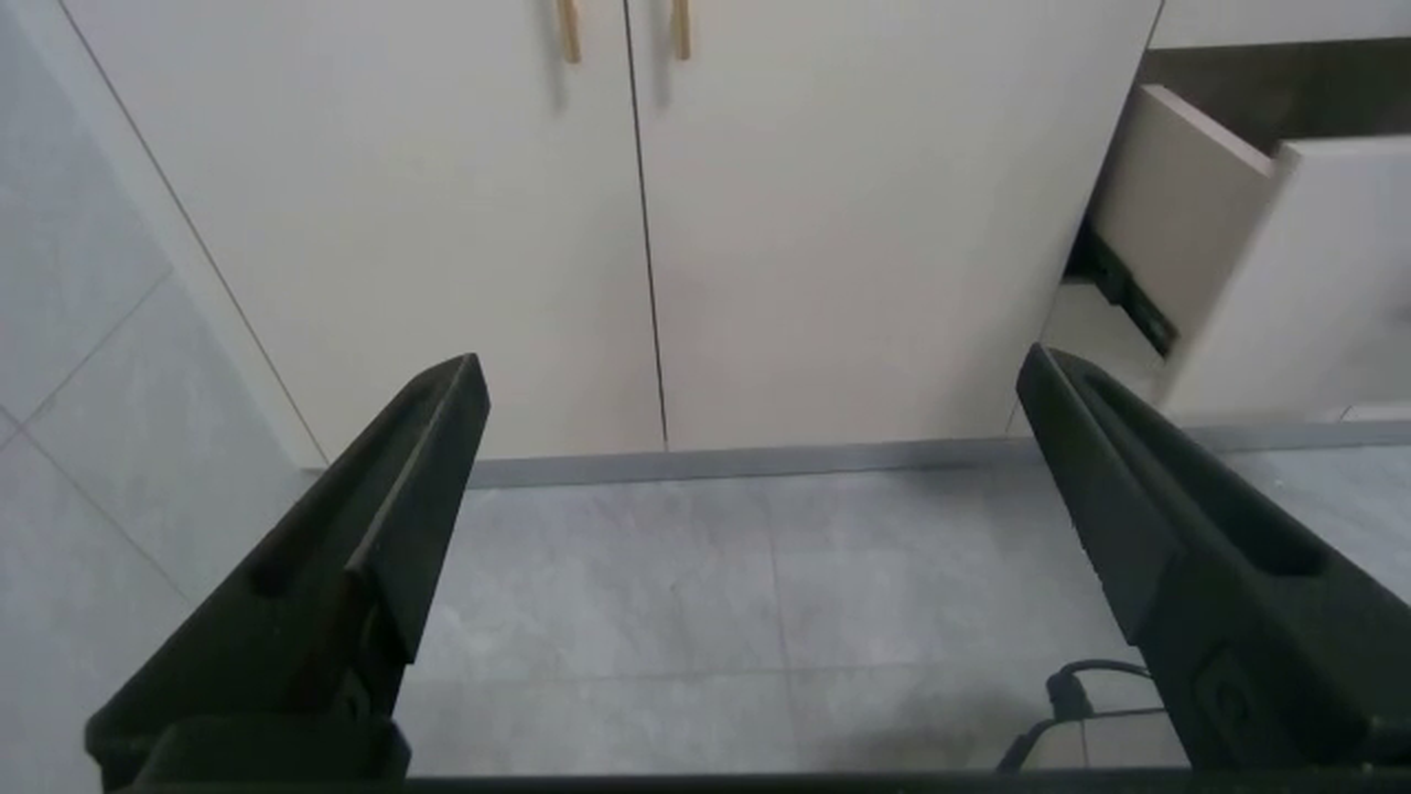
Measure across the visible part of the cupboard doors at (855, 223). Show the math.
Physical span ≈ 41.4 cm
Endpoints: (649, 223), (1076, 223)
Apparent span = 1076 - 649 = 427 px
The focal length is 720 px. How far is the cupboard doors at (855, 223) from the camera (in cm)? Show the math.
Depth = focal length * physical span / apparent span = 720 * 41.4 / 427 = 69.8 cm
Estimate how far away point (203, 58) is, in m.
0.534
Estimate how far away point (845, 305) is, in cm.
74.7
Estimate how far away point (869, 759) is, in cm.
74.2
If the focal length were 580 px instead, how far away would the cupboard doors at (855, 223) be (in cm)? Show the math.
Depth = focal length * physical span / apparent span = 580 * 41.4 / 427 = 56.2 cm
